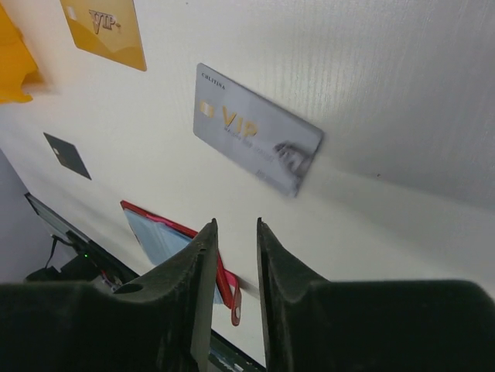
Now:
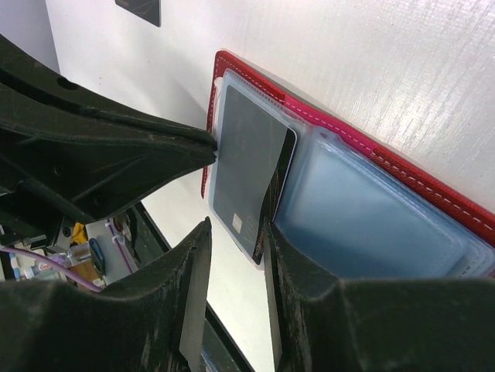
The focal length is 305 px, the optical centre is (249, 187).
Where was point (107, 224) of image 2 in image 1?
[104, 280]
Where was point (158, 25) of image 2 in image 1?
[90, 178]
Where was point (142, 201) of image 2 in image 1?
[119, 259]
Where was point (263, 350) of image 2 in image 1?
hidden
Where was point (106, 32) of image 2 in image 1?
[59, 175]
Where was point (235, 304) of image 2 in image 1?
hidden
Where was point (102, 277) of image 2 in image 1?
hidden
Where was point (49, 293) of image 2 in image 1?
on the gripper
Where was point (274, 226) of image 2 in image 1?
on the gripper
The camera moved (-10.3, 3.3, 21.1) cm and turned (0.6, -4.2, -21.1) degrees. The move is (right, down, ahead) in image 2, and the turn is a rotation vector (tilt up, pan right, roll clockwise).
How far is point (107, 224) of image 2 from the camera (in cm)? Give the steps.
Match in image 1: (104, 280)
Lens distortion: small
Corrected for the turn = (104, 280) rotated by (-0.6, 4.2, 21.1) degrees = (107, 228)
Shift in y = 228 - 224 = 4 px, too small to triangulate
Depth: about 54.7 cm
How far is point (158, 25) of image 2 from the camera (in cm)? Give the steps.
Match in image 1: (90, 178)
Lens distortion: small
Corrected for the turn = (90, 178) rotated by (-0.6, 4.2, 21.1) degrees = (130, 131)
Shift in y = 131 - 25 = 106 px
Pixels from centre = 131 - 187 = -56 px
Depth = (focal length * move down - pixels from centre * move ahead) / shift = (305 * 3.3 - (-56) * 21.1) / 106 = (1006.5 - (-1181.6)) / 106 = 2188.1 / 106 = 20.6 cm
